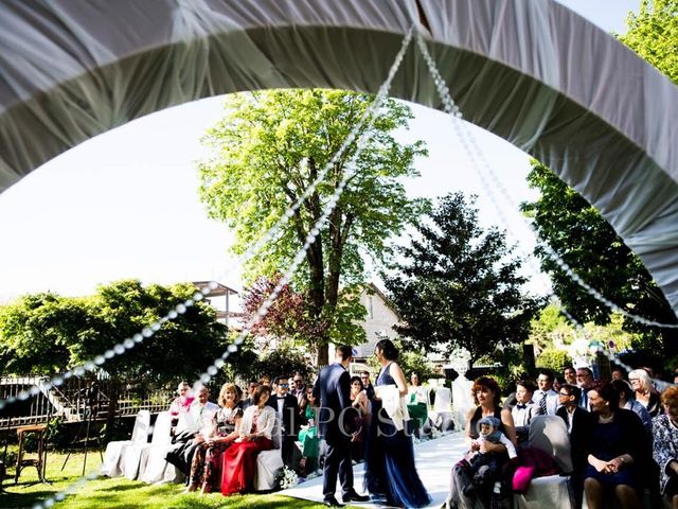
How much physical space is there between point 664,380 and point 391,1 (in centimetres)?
740

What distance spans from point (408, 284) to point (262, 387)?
1861 centimetres

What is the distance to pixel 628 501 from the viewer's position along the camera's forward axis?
477cm

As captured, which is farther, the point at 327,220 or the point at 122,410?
the point at 327,220

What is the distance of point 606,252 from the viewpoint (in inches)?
704

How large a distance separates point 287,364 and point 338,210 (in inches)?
236

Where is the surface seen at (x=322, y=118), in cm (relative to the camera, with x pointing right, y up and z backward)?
(-58, 481, -1997)

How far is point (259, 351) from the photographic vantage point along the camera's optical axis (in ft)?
72.6

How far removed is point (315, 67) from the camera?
3.76 meters

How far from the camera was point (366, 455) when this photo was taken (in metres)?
7.06

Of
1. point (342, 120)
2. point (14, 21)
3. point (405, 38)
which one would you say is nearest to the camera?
point (14, 21)

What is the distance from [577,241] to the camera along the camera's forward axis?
60.1ft

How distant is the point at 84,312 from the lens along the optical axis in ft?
47.3

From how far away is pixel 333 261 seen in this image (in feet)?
69.3

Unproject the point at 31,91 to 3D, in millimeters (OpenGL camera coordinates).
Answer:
(-1511, 798, -2775)

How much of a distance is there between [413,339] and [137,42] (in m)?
23.7

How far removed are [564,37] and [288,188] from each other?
17628mm

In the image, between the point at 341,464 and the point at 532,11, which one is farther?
the point at 341,464

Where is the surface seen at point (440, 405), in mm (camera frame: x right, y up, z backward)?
(2786, -4157, -15570)

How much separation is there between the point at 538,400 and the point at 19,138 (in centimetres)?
732

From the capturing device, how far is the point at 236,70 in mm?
3564

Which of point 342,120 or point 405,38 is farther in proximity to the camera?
point 342,120

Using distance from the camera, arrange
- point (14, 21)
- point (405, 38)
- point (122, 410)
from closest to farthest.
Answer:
1. point (14, 21)
2. point (405, 38)
3. point (122, 410)
